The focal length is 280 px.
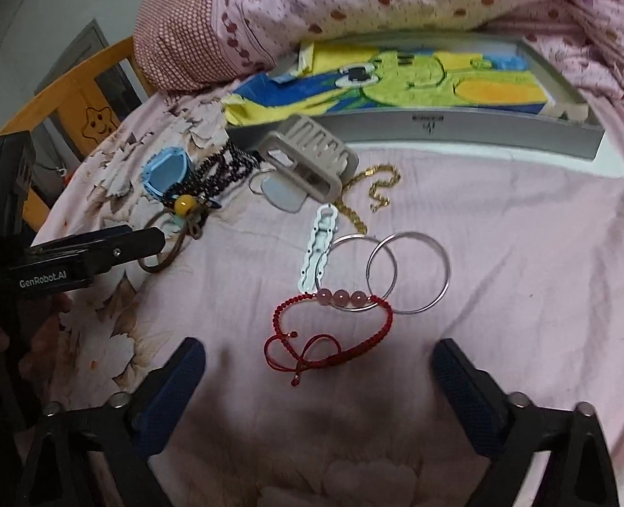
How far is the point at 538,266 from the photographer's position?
11.4 cm

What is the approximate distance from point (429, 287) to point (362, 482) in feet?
0.317

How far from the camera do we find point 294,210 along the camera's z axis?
190 mm

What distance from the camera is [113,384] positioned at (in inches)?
5.43

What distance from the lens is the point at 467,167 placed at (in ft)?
0.559

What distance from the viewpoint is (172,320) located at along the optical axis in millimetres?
157

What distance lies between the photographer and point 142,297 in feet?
0.585

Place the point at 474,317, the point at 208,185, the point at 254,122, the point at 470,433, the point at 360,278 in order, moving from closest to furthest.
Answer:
the point at 470,433
the point at 474,317
the point at 360,278
the point at 208,185
the point at 254,122

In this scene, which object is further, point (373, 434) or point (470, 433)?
point (373, 434)

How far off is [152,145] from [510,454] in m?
0.477

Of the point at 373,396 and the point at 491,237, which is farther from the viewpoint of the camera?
the point at 491,237

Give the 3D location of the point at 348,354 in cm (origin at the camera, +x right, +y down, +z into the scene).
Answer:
(1.6, 4.6, 12.0)

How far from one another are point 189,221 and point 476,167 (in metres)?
0.214

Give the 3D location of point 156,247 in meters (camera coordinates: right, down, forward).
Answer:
(-0.100, -0.004, 0.161)

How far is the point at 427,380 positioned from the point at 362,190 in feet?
0.417

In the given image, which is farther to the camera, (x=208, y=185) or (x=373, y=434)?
(x=208, y=185)

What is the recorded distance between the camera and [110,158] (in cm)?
38.1

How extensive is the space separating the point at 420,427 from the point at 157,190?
28.5cm

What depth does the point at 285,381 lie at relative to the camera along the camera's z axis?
0.398 feet

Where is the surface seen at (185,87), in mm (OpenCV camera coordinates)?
(-239, -313, 423)

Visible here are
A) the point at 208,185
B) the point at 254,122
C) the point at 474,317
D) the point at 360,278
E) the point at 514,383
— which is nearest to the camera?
the point at 514,383

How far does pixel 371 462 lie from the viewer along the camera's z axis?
9.0cm

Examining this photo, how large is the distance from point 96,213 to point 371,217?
329 mm
